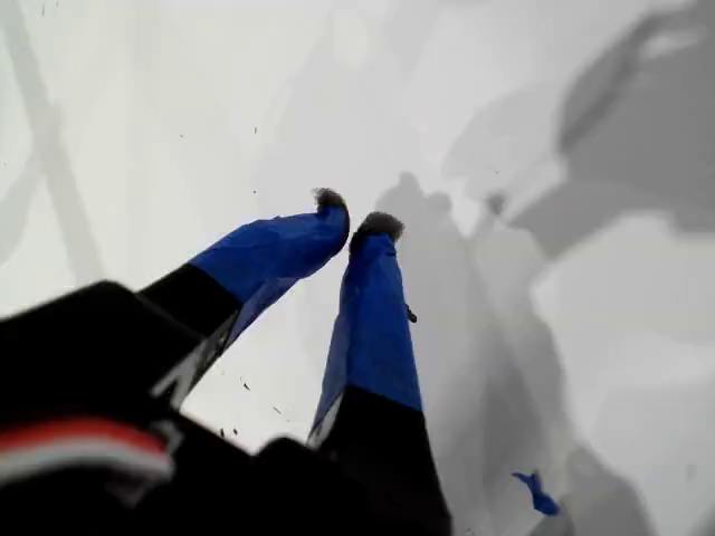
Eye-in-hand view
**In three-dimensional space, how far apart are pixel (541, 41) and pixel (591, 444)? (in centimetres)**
11.8

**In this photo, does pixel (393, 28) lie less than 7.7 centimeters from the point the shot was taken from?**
No

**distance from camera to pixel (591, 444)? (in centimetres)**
16.2

